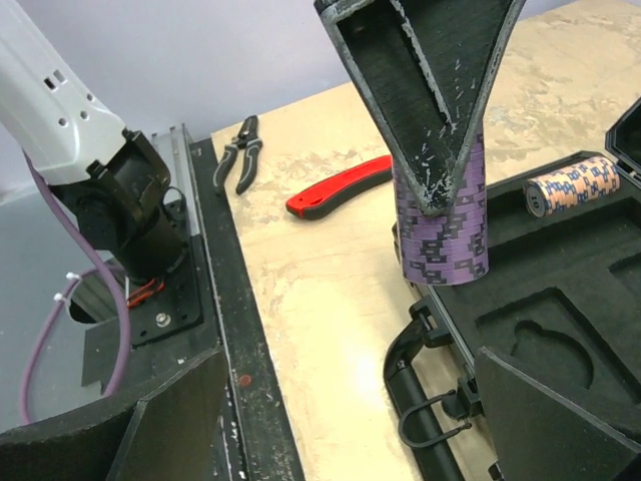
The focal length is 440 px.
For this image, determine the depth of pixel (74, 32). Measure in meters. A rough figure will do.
0.58 meters.
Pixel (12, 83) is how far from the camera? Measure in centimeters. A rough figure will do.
32 centimeters.
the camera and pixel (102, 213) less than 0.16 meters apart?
No.
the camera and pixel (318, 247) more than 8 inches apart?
Yes.
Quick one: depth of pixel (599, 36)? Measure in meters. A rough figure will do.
0.62 meters.
